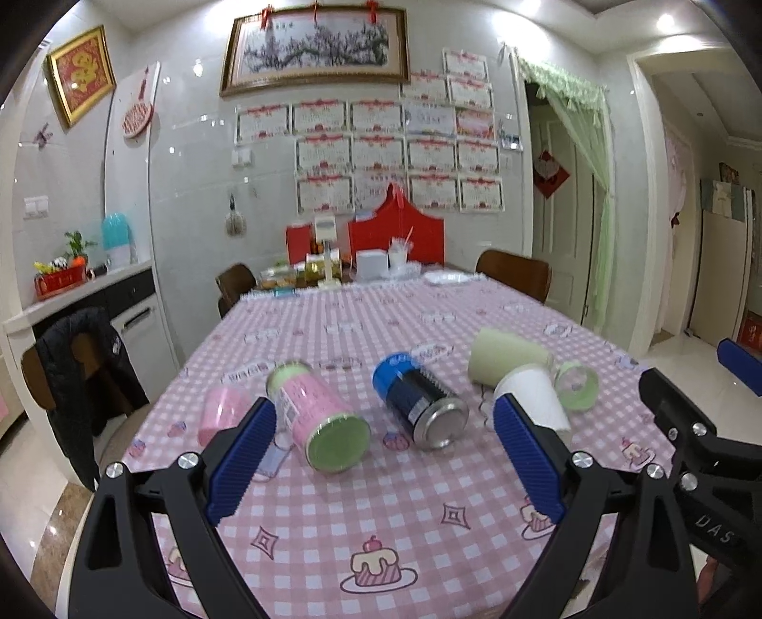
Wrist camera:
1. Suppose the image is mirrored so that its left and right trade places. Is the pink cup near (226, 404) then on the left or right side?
right
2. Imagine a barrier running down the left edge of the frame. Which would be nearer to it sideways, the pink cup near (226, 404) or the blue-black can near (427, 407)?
the pink cup
